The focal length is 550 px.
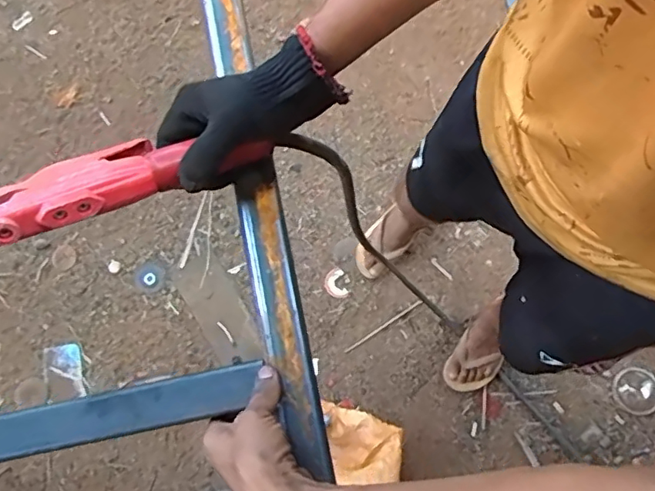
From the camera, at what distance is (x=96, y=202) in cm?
42.0

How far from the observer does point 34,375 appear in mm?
1326

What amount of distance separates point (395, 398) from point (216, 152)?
0.99 metres

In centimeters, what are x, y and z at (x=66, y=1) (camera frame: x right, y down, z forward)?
(-73.9, -69.1, 157.0)

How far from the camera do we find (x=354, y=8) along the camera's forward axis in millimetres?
423

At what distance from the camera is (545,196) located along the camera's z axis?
0.48 meters

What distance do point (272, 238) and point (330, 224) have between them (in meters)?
0.91

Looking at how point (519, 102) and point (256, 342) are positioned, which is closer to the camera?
point (519, 102)

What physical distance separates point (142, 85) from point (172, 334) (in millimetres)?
683

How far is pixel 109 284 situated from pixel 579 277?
1.16 metres

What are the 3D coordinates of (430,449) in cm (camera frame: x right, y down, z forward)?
(23.5, 46.6, 126.6)

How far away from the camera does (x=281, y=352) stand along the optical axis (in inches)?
18.84

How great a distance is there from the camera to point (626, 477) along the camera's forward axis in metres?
0.26

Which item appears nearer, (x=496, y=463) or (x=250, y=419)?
(x=250, y=419)

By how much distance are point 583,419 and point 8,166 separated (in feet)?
5.05

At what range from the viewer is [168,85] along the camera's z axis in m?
1.51

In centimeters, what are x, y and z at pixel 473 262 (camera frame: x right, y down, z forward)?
(36.3, 4.1, 137.8)

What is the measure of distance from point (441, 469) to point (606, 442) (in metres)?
0.37

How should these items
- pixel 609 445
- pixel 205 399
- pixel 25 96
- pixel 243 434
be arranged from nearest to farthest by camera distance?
pixel 243 434 → pixel 205 399 → pixel 609 445 → pixel 25 96

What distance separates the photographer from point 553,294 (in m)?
0.60

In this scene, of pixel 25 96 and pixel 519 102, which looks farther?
pixel 25 96

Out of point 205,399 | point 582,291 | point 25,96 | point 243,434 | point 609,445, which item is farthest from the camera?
point 25,96

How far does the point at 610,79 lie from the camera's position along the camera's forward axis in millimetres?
288
